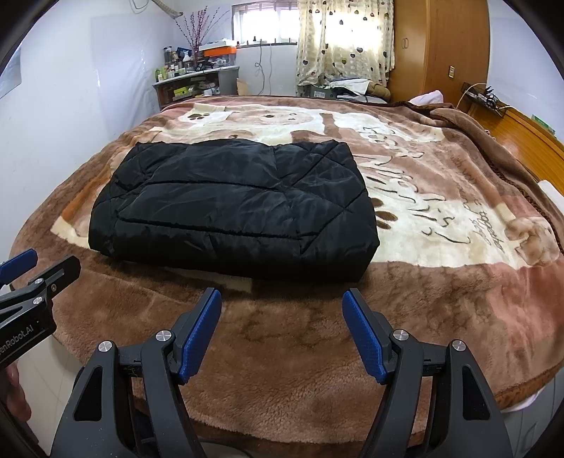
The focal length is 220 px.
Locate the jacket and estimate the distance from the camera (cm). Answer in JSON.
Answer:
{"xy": [233, 211], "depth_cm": 27.5}

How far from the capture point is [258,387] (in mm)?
197

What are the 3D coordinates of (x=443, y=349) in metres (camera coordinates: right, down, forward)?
(0.068, 0.047, 0.064)

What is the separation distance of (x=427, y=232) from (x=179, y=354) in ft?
1.559

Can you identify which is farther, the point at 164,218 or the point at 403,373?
the point at 164,218

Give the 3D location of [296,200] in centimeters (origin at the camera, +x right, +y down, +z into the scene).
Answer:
(2.1, -5.0, 28.9)

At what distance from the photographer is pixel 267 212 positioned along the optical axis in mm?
277

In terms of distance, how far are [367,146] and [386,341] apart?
0.709 meters

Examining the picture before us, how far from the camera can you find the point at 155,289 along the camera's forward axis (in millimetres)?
302

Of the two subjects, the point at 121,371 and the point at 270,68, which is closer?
the point at 121,371

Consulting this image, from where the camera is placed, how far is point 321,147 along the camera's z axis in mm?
348

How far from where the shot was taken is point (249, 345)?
241 millimetres

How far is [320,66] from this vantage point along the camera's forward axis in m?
1.460

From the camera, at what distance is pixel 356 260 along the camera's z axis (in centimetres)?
27.0

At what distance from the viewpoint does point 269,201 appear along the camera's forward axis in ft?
0.941

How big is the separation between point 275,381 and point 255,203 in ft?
0.725

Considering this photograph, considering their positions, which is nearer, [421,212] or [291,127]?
[421,212]

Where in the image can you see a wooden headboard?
(522, 134)
